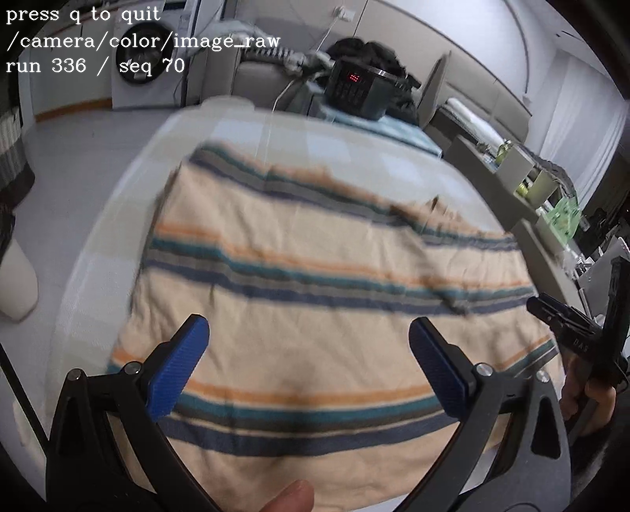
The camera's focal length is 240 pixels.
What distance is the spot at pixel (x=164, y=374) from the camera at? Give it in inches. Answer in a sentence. From the viewpoint of this photo, the spot at pixel (x=164, y=374) is 2.5 in away.
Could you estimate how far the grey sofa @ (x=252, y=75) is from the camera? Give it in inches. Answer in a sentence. From the lens, the grey sofa @ (x=252, y=75) is about 52.1 in away.
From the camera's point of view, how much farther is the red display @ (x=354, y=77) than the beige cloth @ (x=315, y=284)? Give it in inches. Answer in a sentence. From the viewpoint, the red display @ (x=354, y=77) is farther than the beige cloth @ (x=315, y=284) by approximately 26.6 in.
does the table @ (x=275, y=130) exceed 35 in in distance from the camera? No
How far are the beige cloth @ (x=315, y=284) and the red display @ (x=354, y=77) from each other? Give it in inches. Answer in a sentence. The segment joining the beige cloth @ (x=315, y=284) and the red display @ (x=354, y=77) has a length of 41.5 in.
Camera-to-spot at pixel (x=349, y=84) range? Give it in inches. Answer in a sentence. The camera sees the spot at pixel (x=349, y=84) at a depth of 35.5 in.
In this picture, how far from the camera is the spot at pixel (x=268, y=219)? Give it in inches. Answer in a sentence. The depth at the spot at pixel (x=268, y=219) is 8.8 in.
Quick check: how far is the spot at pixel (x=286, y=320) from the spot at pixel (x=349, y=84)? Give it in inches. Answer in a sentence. The segment joining the spot at pixel (x=286, y=320) and the spot at pixel (x=349, y=84) has a length of 43.2 in.
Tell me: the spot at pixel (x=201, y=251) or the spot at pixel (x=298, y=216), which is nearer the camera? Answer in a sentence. Out of the spot at pixel (x=201, y=251) and the spot at pixel (x=298, y=216), closest to the camera is the spot at pixel (x=201, y=251).
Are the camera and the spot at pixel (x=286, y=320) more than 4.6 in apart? Yes
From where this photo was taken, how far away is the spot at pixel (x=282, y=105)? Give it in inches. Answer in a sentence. Along the camera's viewing axis, the spot at pixel (x=282, y=105) is 59.9 in out.
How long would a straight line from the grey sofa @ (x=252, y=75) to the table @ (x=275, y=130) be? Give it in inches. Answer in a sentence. Measured in 3D, the distance from the grey sofa @ (x=252, y=75) to the table @ (x=275, y=130) is 54.8 in.
